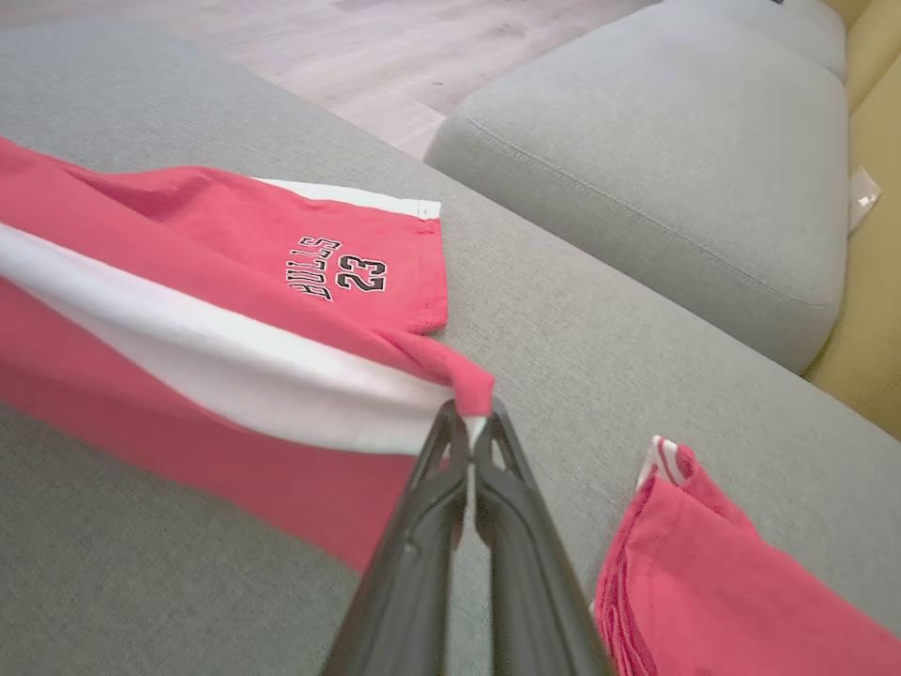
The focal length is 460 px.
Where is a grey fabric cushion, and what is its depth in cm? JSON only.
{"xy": [656, 139], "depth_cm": 59.4}
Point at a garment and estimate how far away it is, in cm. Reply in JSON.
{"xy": [185, 308], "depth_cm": 11.0}
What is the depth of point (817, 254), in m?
0.56
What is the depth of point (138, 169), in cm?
32.9
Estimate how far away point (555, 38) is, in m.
1.82
